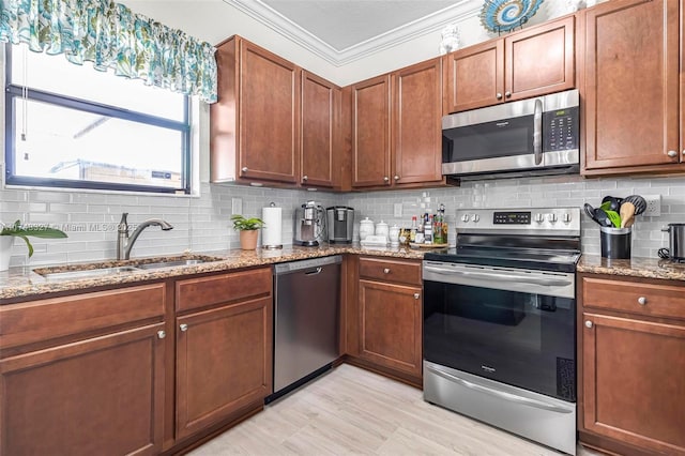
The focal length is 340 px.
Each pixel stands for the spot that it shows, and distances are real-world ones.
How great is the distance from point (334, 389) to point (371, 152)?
1.86 metres

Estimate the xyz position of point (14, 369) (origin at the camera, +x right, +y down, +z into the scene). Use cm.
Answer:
(-112, 48, 114)

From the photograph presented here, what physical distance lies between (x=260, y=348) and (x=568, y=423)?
1.67 metres

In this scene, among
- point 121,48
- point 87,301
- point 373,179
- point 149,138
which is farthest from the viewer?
point 373,179

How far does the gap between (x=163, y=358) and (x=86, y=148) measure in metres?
1.27

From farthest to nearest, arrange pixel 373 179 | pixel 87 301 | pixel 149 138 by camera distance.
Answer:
1. pixel 373 179
2. pixel 149 138
3. pixel 87 301

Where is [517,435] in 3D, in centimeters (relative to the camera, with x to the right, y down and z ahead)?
(95, 113, 182)

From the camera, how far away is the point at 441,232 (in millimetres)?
2658

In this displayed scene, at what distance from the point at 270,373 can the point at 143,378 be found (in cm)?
75

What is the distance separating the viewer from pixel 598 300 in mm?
1627

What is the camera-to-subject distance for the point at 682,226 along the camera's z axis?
66.7 inches

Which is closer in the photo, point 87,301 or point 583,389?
point 87,301

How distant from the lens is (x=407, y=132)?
2.63 meters

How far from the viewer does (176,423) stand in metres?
1.60

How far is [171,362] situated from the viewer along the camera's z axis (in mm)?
1576

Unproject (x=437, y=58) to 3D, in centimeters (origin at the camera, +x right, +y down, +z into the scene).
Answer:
(70, -125, 246)

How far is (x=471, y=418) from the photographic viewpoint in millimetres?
1982

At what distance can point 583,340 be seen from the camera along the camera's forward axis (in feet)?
5.48

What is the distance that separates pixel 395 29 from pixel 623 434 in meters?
3.17

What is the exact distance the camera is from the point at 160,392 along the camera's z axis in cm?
153

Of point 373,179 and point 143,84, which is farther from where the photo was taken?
point 373,179

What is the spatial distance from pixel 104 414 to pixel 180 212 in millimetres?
1215
